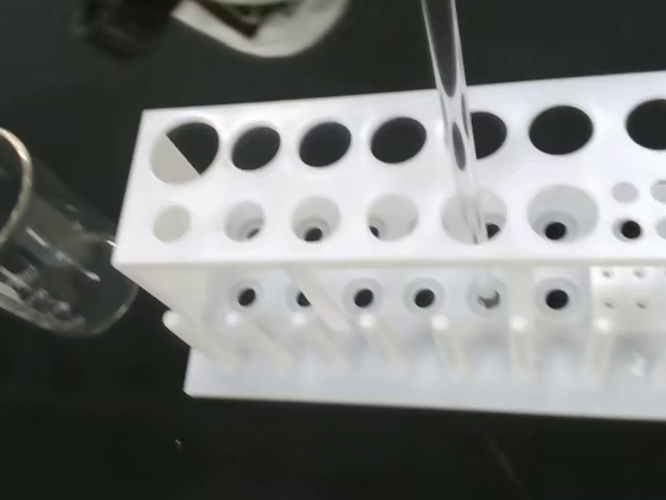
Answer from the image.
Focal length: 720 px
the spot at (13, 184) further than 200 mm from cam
Yes.

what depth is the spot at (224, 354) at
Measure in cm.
It's 32.4 cm away.

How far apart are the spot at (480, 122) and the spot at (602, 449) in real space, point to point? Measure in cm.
Looks like 16.4 cm.

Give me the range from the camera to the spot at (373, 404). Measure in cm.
I'd estimate 31.9 cm.

